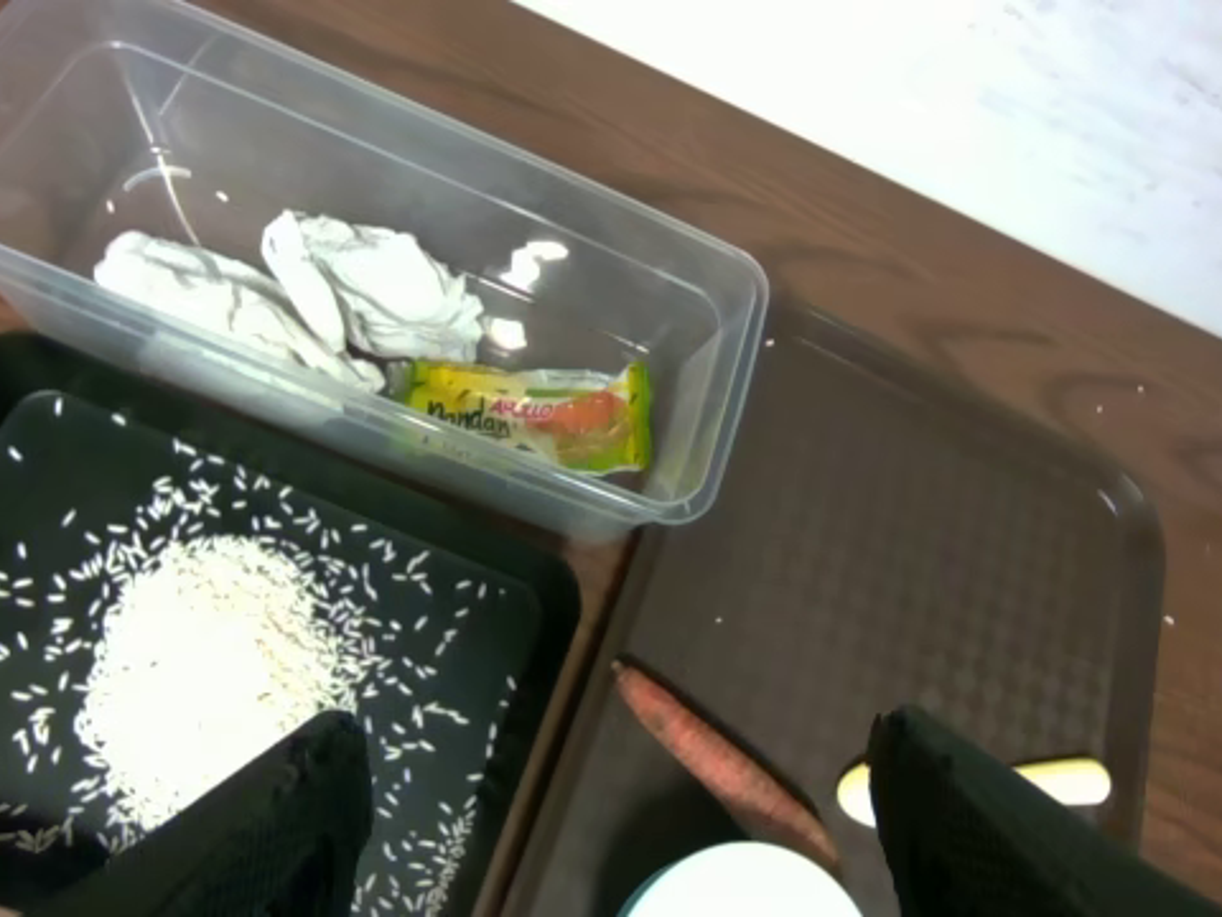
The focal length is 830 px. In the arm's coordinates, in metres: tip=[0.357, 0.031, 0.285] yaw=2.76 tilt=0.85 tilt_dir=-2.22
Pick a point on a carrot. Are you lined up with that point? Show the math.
Carrot: pixel (770, 813)
Where the gripper would land if it went straight down: (415, 756)
Gap right in the picture ≈ 0.154 m
Gap up in the picture ≈ -0.022 m
Picture right, in the arm's axes = (cos(yaw), sin(yaw)) = (cos(2.76), sin(2.76)) = (-0.928, 0.372)
Picture up, in the arm's axes = (-sin(yaw), cos(yaw)) = (-0.372, -0.928)
Move = gap right × picture right + gap up × picture up = 0.154 × (-0.928, 0.372) + (-0.022) × (-0.372, -0.928) = (-0.135, 0.078) m
New position = tip + move = (0.357, 0.031) + (-0.135, 0.078) = (0.222, 0.109) m
Length of the move = √((-0.135)² + 0.078²) = 0.156 m
Lined up (within 0.02 m)? 0.156 ≥ 0.02, so no
